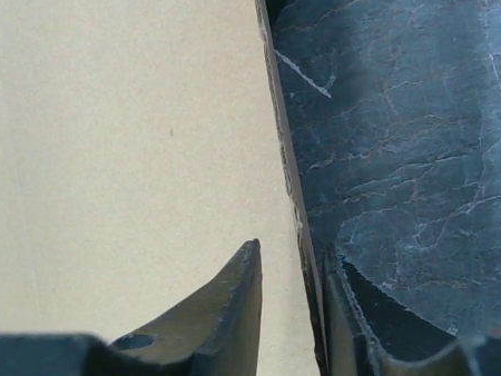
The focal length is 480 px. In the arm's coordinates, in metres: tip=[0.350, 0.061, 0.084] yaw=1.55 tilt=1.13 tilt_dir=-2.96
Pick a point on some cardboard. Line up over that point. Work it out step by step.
Cardboard: pixel (60, 164)
Going straight down, the gripper lands at: (359, 264)
Offset right in the image ~ -0.160 m
Offset up in the image ~ 0.057 m
Image right, in the arm's axes = (cos(yaw), sin(yaw)) = (cos(1.55), sin(1.55)) = (0.021, 1.000)
Image up, in the arm's axes = (-sin(yaw), cos(yaw)) = (-1.000, 0.021)
Move = offset right * image right + offset up * image up = -0.160 * (0.021, 1.000) + 0.057 * (-1.000, 0.021) = (-0.060, -0.159) m
New position = tip + move = (0.350, 0.061) + (-0.060, -0.159) = (0.290, -0.098) m
Length of the move = sqrt((-0.060)**2 + (-0.159)**2) = 0.170 m
Lined up to begin with (within 0.02 m)? 0.170 >= 0.02, so no
